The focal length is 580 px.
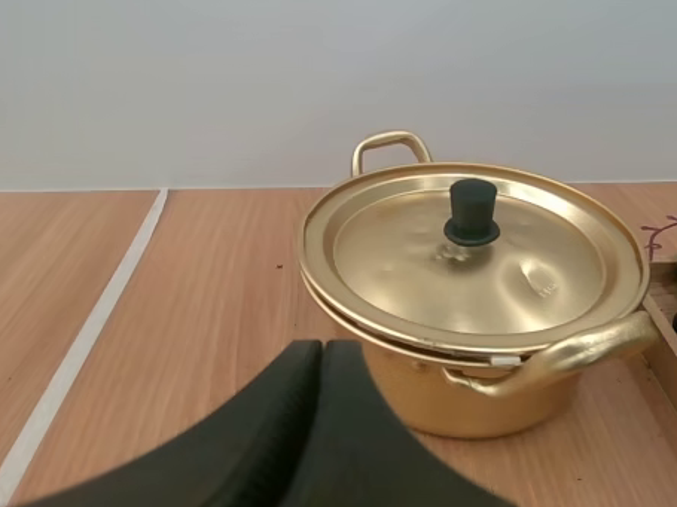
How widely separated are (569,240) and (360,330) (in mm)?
125

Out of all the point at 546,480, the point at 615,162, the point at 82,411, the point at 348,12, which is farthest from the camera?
the point at 615,162

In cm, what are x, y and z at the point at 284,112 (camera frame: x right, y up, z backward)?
(-4.2, 11.2, -45.9)

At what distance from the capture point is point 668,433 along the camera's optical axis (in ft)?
0.884

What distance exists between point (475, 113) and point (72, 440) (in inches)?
13.88

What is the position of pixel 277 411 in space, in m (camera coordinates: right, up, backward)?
(-0.009, -0.024, -0.090)

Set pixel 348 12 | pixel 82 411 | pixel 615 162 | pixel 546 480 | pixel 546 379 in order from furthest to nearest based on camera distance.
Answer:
pixel 615 162 > pixel 348 12 > pixel 82 411 > pixel 546 480 > pixel 546 379

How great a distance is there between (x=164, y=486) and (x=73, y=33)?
44.3 centimetres

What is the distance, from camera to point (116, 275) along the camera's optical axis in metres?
0.398

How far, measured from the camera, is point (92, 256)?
0.418 meters

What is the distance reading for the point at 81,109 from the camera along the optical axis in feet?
1.512

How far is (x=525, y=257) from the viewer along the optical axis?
26.8 cm

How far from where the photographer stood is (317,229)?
29.8cm

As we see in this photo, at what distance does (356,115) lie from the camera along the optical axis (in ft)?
1.505

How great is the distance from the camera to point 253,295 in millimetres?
376

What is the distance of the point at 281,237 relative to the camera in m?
0.433

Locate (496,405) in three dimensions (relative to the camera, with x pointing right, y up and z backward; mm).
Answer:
(68, -66, -249)

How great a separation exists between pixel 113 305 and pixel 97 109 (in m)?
0.177

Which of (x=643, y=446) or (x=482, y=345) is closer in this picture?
(x=482, y=345)

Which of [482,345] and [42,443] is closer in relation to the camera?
[482,345]

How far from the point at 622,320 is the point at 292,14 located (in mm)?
323

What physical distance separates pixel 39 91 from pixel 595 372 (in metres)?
0.438

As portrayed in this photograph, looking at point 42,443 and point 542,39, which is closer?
point 42,443
